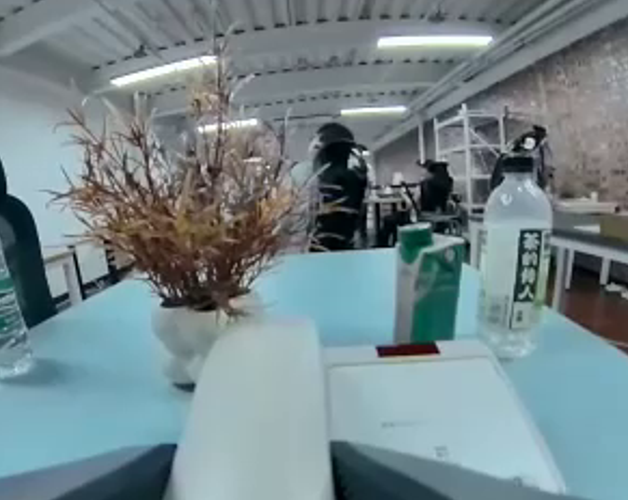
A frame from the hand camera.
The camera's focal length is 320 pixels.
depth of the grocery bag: grocery bag not found
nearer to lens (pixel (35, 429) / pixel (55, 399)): pixel (35, 429)
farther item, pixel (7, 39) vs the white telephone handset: pixel (7, 39)
